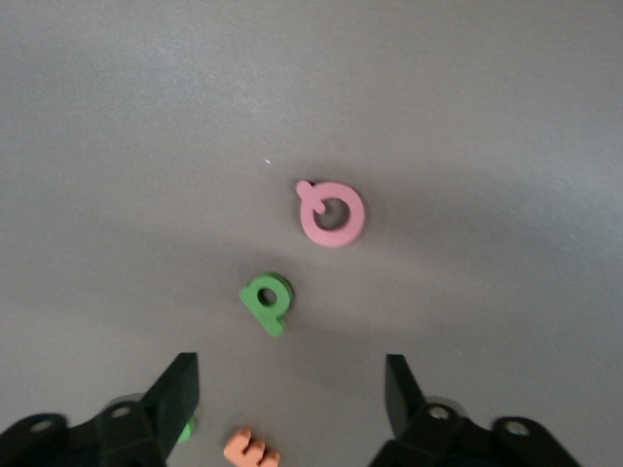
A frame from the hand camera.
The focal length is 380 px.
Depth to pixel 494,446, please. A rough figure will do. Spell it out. four inches
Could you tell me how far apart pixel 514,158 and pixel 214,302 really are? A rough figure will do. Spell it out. seven inches
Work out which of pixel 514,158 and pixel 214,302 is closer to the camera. pixel 514,158
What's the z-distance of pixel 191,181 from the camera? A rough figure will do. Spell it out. eight inches
